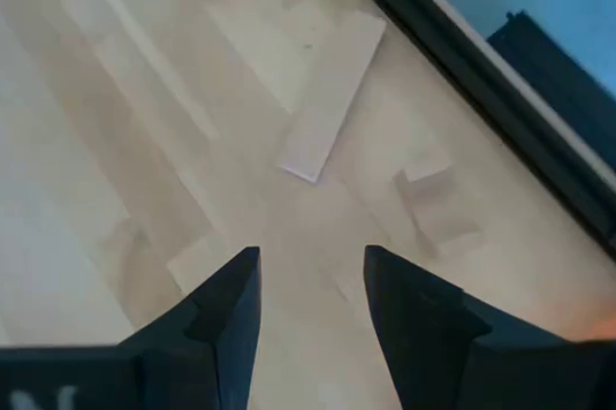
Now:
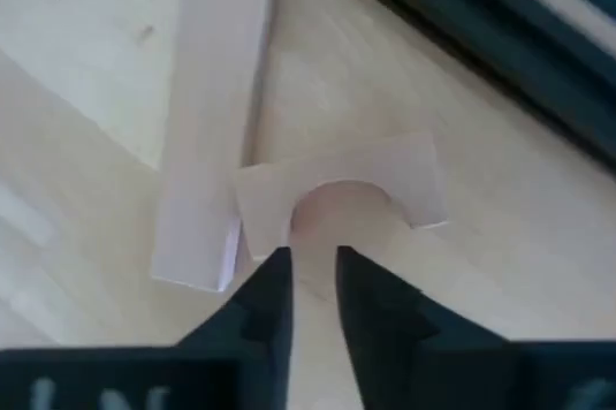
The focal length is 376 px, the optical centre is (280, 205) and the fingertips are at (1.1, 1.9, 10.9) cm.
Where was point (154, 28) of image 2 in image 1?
[311, 45]
